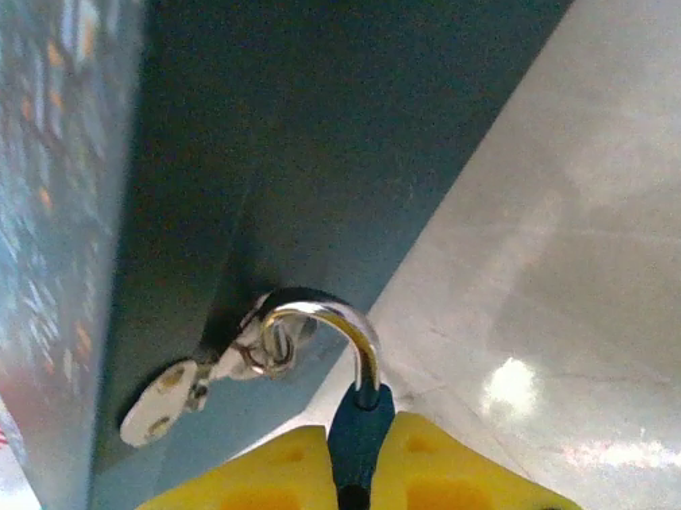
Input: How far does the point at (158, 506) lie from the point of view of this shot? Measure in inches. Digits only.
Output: 2.6
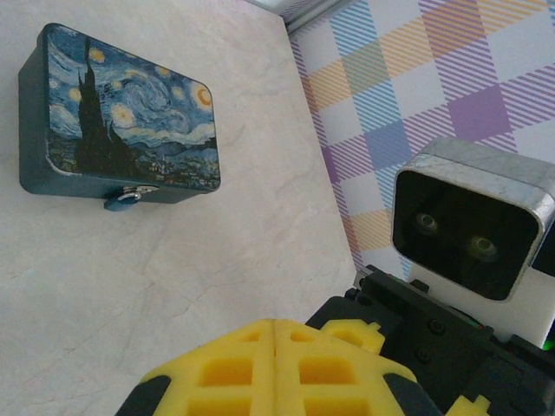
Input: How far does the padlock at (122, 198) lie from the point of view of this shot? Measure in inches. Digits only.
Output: 13.1
